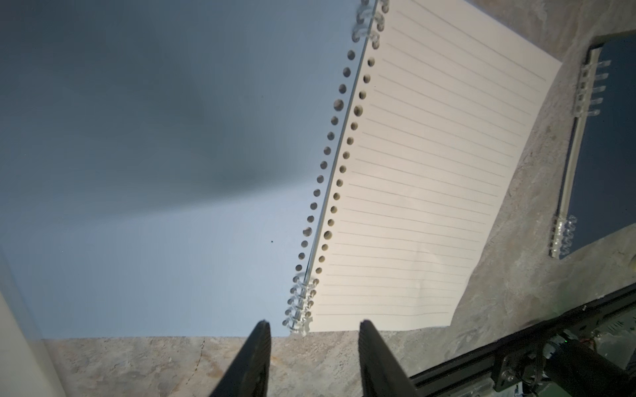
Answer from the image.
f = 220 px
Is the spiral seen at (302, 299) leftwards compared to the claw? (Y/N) Y
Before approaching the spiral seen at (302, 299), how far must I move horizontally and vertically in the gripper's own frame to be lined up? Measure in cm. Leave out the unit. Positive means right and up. -1.0, -6.6
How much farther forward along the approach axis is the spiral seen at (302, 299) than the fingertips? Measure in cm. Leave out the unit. 7.1
